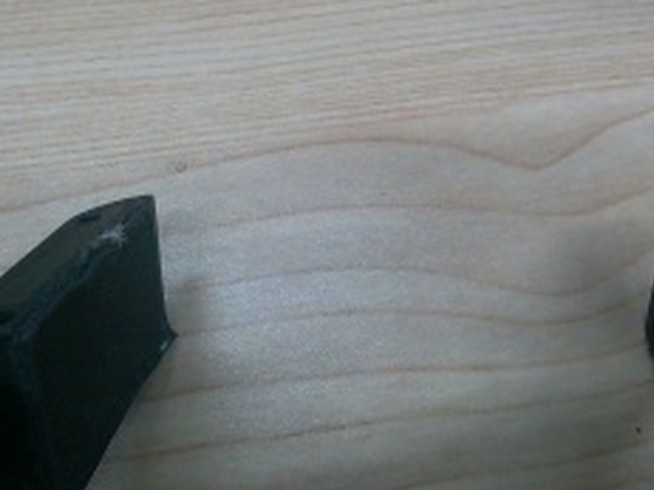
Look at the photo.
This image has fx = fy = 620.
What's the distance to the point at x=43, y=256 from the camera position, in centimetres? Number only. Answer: 7.5
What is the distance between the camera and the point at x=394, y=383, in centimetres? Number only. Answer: 10.6
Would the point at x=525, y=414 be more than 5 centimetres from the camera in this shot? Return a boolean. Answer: true
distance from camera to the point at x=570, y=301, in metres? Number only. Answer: 0.110
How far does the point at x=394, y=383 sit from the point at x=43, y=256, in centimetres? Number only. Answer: 6.0
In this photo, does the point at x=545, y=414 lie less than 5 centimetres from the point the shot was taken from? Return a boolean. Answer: false
